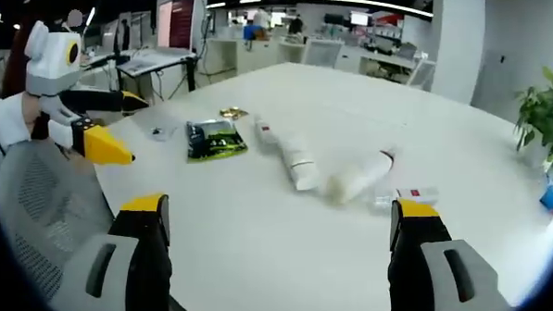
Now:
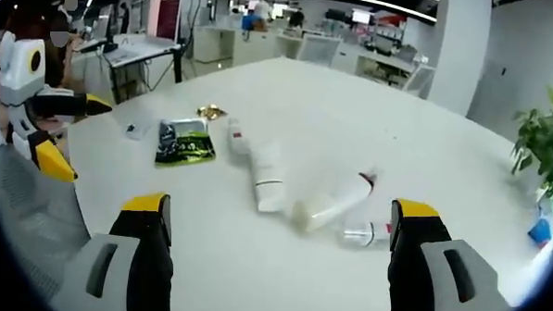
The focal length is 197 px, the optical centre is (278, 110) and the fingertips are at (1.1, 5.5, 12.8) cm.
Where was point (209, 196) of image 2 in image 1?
[246, 182]
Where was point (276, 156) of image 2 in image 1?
[303, 144]
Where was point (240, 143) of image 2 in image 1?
[268, 134]
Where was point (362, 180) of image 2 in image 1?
[384, 157]
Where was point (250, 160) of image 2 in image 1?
[280, 148]
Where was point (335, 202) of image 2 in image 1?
[363, 175]
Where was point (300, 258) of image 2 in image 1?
[339, 227]
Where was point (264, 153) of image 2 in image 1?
[292, 141]
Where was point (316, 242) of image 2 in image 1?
[349, 211]
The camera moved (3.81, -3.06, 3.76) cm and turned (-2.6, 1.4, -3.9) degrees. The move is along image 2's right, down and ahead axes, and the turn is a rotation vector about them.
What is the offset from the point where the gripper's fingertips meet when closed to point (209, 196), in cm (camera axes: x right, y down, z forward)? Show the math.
Match in image 1: (246, 182)
Lens distortion: too large to triangulate
Estimated depth ~ 25.9 cm
Right of the camera ~ -10.2 cm
Down from the camera ~ 12.9 cm
Offset = (right, down, depth) - fingertips = (-10.2, 12.9, 25.9) - (1.1, 5.5, 12.8) = (-11.3, 7.4, 13.1) cm
Between the fingers? no
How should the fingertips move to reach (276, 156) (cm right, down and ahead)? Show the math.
Match in image 1: (303, 144)
Lens distortion: small
Without the rotation = (303, 144) rotated by (2.6, -1.4, 3.9) degrees = (296, 136)
Shift in x = 296 - 276 = 20 px
Pixels from centre = 296 - 278 = 18 px
Depth = (focal length * move right - pixels from centre * move ahead) / shift = (197 * 3.81 - 18 * 3.76) / 20 = (750.57 - 67.68) / 20 = 682.89 / 20 = 34.1 cm
Right of the camera ~ -0.4 cm
Down from the camera ~ 8.3 cm
Offset = (right, down, depth) - fingertips = (-0.4, 8.3, 34.1) - (1.1, 5.5, 12.8) = (-1.5, 2.8, 21.3) cm
Between the fingers? no
